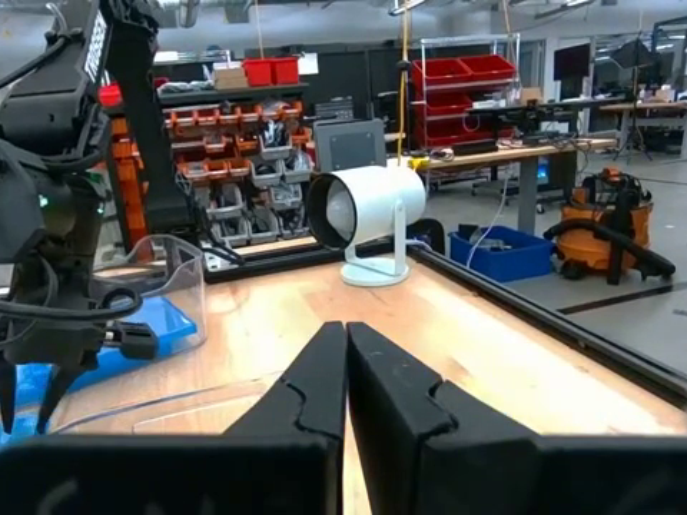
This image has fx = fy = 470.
Is pixel [88, 385] less than 1000 mm away from where the picture was taken? (yes/no) Yes.
Answer this for the image: pixel [525, 105] closer to the camera than pixel [381, 223]? (yes/no) No.
how far pixel [344, 479] from pixel [381, 223] 363 mm
Please verify whether the lens is less than 700 mm from pixel [89, 404]. (yes/no) Yes.
How far is it from pixel [525, 105] over to pixel [447, 312]? That's roughly 3389 mm.
I'd like to know the distance between pixel [89, 404] and pixel [337, 39]. It comes to 4713 mm.
How much distance separates the camera from pixel [447, 312]? Roughly 566 mm from the viewpoint.
